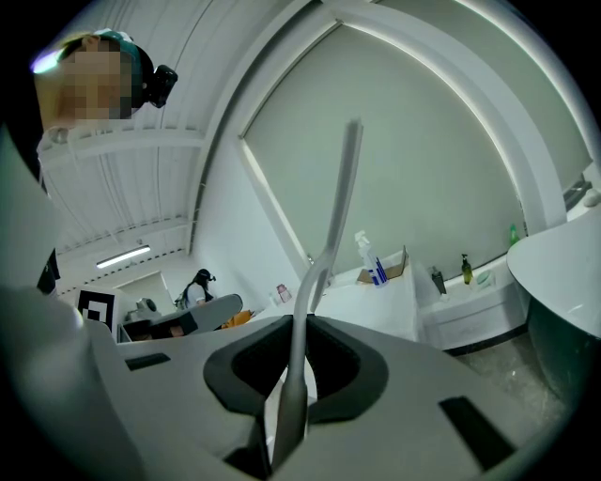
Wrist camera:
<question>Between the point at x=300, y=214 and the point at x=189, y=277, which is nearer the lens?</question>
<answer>point at x=300, y=214</answer>
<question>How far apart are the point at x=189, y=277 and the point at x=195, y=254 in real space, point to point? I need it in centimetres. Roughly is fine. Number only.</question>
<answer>83</answer>
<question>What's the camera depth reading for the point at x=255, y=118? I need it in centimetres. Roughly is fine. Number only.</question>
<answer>121</answer>
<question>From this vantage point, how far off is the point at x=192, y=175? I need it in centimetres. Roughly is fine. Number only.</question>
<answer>176</answer>
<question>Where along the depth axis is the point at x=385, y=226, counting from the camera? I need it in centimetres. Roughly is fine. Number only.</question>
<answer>81</answer>
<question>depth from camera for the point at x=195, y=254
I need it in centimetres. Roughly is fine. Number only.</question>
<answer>330</answer>
